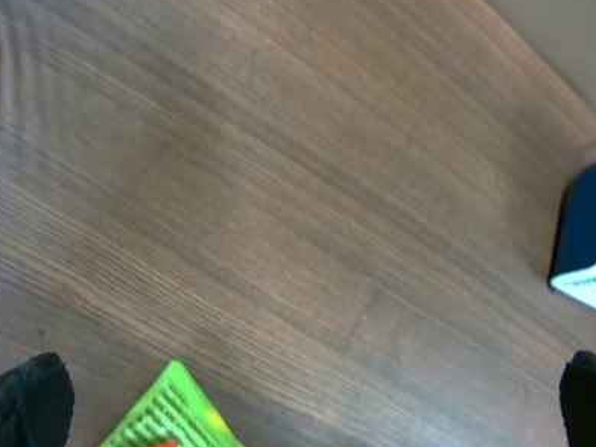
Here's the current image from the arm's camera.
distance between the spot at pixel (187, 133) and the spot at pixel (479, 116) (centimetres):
25
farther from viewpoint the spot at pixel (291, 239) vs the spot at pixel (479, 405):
spot at pixel (479, 405)
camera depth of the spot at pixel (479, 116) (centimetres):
40
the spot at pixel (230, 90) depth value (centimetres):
31
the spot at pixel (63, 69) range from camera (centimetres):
27
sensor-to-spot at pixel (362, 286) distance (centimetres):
33
